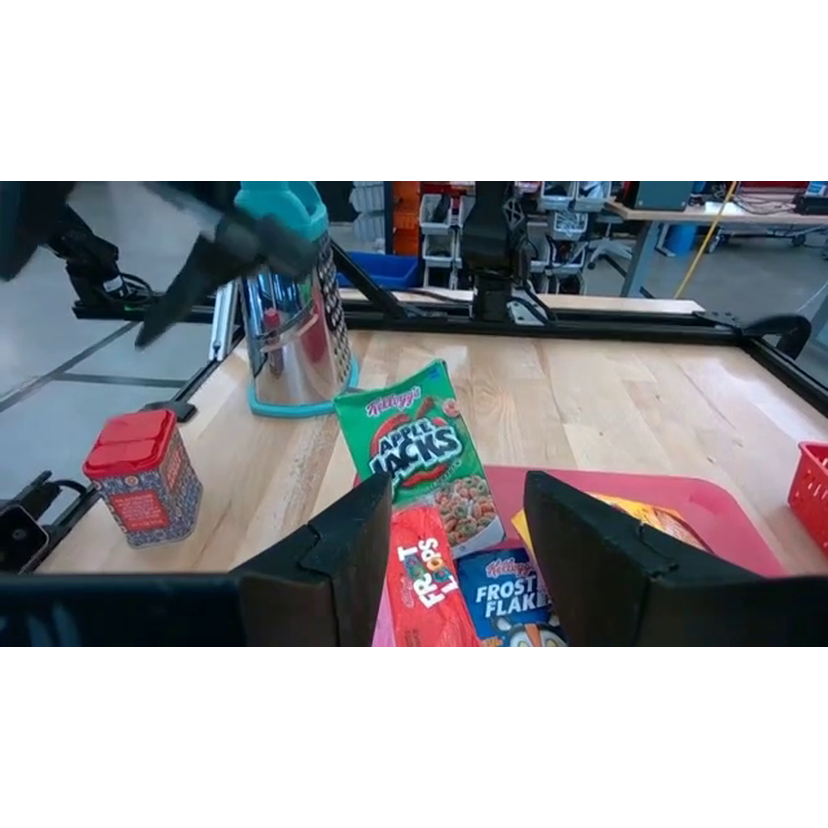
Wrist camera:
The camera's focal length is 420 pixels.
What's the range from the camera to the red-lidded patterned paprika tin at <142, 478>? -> 279 mm.
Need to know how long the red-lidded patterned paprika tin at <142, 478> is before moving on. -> 102 mm.
